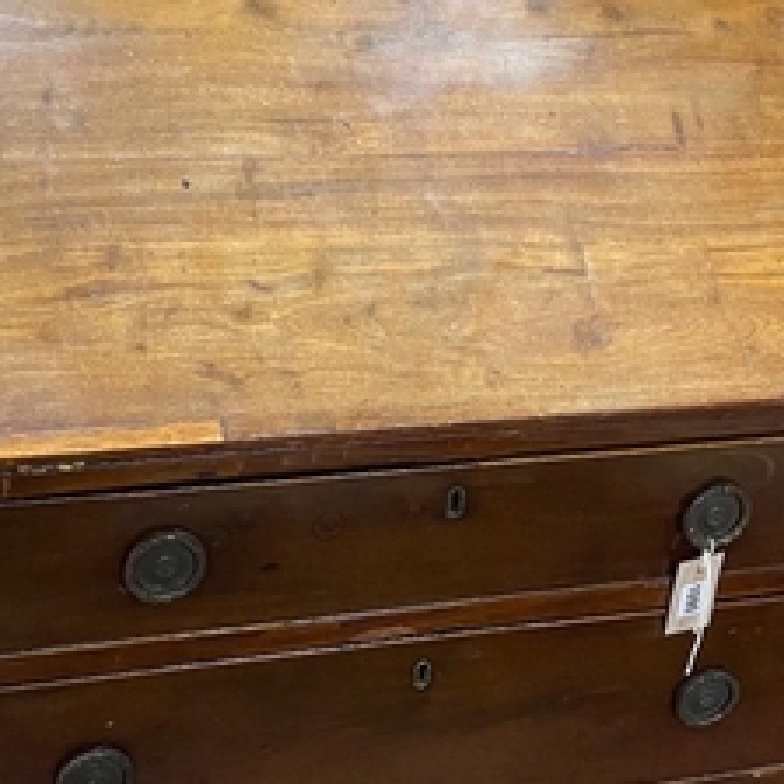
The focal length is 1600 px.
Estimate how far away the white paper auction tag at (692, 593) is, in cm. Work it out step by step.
Edges: (708, 550), (691, 634)
Physical span ~ 6.8 cm
Span in the image = sqrt((708 - 691)**2 + (634 - 550)**2) = 86 px
Depth = focal length * physical span / span in the image = 1600 * 6.8 / 86 = 126.5 cm
